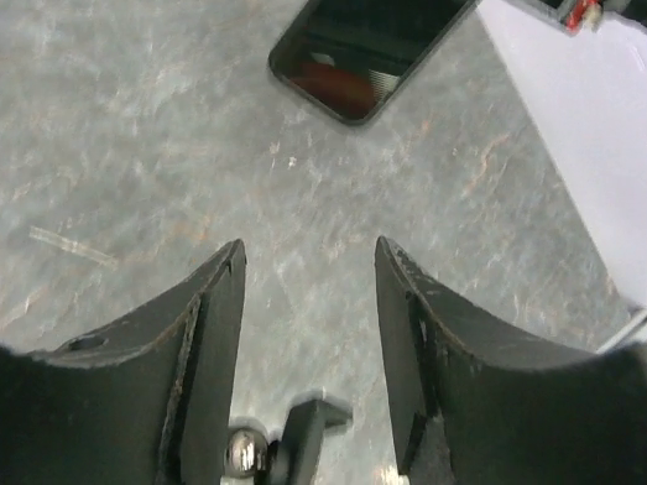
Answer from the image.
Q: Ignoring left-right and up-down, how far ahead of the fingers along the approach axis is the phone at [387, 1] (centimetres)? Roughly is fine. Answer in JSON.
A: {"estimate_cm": 16}
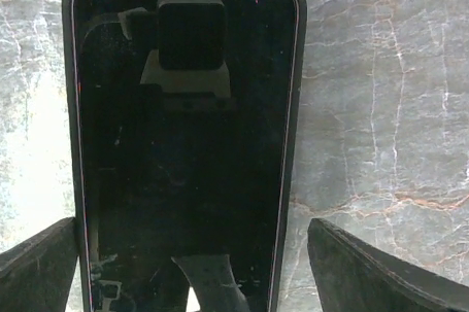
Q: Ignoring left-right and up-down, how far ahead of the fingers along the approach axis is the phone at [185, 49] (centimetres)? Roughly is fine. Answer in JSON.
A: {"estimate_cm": 3}
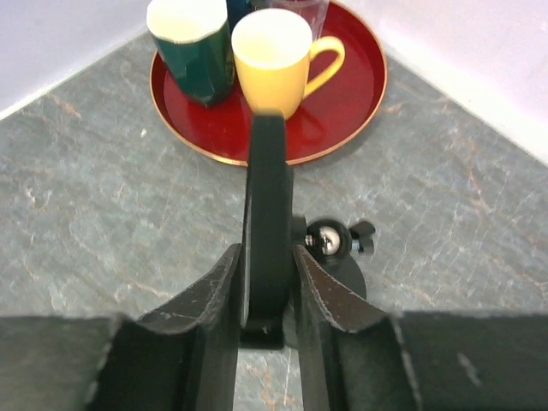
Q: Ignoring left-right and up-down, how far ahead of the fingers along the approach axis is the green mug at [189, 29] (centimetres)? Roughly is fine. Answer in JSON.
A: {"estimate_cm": 27}
